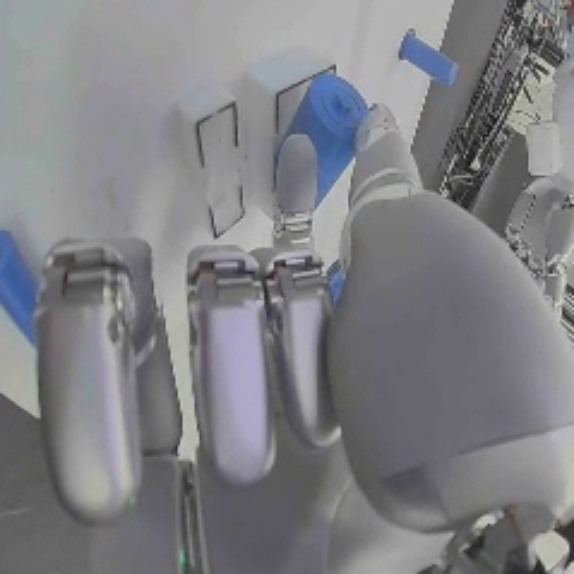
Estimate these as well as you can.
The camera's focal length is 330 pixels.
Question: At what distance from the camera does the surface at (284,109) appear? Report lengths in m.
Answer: 0.130 meters

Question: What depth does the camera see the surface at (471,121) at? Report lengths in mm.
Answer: 568 millimeters

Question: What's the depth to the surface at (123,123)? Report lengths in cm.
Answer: 10.1 centimeters

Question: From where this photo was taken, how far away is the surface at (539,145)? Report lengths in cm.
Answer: 23.9 centimeters

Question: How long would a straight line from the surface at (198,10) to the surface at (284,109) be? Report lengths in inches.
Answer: 1.9 inches

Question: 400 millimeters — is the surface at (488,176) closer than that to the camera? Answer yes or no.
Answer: No

